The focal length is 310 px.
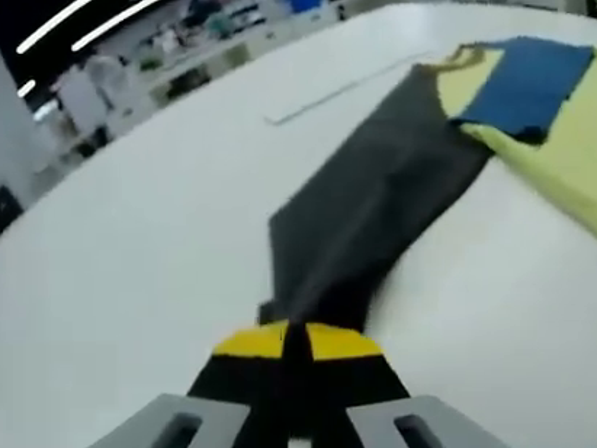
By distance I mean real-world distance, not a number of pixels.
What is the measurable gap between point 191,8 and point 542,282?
6.439 metres

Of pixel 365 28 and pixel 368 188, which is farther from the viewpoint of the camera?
pixel 365 28

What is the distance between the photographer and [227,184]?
0.320m

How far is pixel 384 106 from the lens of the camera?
1.018 ft

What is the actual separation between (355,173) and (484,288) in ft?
0.433

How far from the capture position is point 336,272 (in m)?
0.165

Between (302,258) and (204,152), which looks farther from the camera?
(204,152)

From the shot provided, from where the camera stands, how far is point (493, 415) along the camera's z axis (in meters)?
0.092

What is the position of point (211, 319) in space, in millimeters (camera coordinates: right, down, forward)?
(-57, 64, 192)

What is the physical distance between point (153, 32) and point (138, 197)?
6.046 m

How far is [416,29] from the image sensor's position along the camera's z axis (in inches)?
21.32

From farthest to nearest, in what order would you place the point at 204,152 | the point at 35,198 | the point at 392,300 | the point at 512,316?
the point at 35,198, the point at 204,152, the point at 392,300, the point at 512,316

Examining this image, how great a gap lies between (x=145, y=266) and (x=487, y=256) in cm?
27.2

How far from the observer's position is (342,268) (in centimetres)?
16.7

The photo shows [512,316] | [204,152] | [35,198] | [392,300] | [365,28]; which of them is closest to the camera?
[512,316]

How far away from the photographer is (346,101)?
1.204ft

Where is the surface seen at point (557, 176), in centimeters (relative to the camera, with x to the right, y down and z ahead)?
(17.7, -2.6, 15.5)

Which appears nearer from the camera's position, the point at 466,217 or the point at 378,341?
the point at 378,341

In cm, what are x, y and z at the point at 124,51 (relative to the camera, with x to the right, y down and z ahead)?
(-333.4, -318.7, 451.3)

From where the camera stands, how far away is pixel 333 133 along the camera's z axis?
315 millimetres

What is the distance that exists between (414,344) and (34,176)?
9.090ft

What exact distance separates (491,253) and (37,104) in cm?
656.0

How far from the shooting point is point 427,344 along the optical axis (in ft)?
0.430
